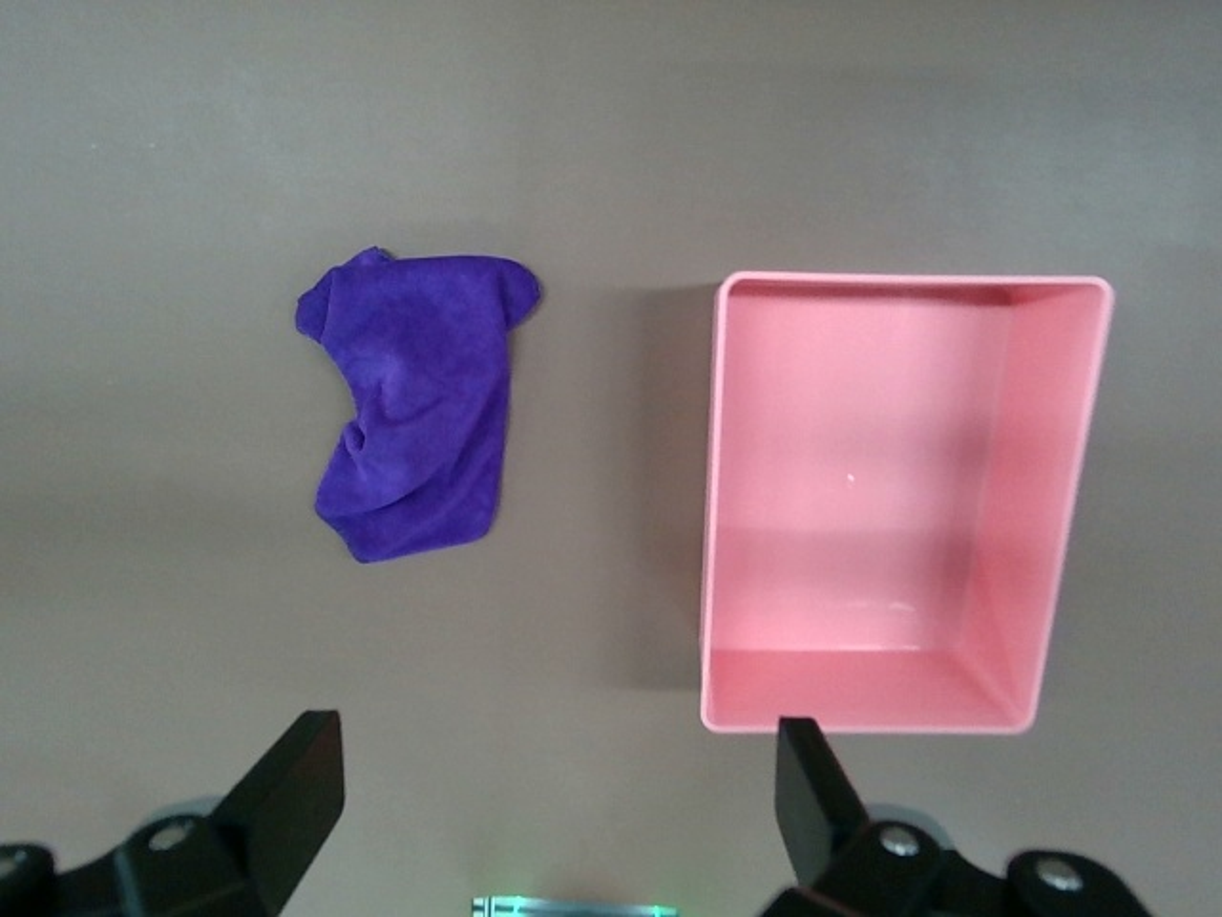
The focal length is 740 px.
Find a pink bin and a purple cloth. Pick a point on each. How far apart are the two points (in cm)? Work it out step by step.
Pink bin: at (898, 438), depth ≈ 57.5 cm
Purple cloth: at (413, 329), depth ≈ 53.4 cm
Gap in the image plane ≈ 37.5 cm
Depth gap = 57.5 - 53.4 = 4.1 cm
Distance = √(gap in the image plane² + depth gap²) = √(37.5² + 4.1²) = 37.7 cm
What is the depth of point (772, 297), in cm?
54.9
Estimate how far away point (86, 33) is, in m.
0.50
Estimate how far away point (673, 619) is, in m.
0.62
